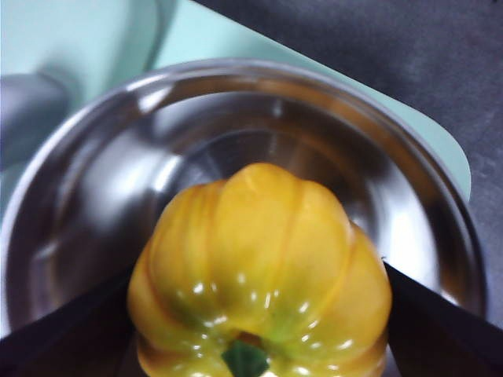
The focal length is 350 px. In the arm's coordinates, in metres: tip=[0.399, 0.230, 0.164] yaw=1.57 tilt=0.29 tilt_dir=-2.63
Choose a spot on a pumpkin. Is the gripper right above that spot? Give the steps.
Pumpkin: pixel (259, 271)
Going straight down, the gripper lands at: (260, 272)
Error right in the image ≈ 0.006 m
Error up in the image ≈ 0.016 m
Image right, in the arm's axes = (cos(yaw), sin(yaw)) = (cos(1.57), sin(1.57)) = (0.001, 1.000)
Image up, in the arm's axes = (-sin(yaw), cos(yaw)) = (-1.000, 0.001)
Move = error right × image right + error up × image up = 0.006 × (0.001, 1.000) + 0.016 × (-1.000, 0.001) = (-0.016, 0.006) m
New position = tip + move = (0.399, 0.230) + (-0.016, 0.006) = (0.383, 0.236) m
Distance to move = √((-0.016)² + 0.006²) = 0.017 m
Lined up (within 0.02 m)? 0.017 < 0.02, so yes
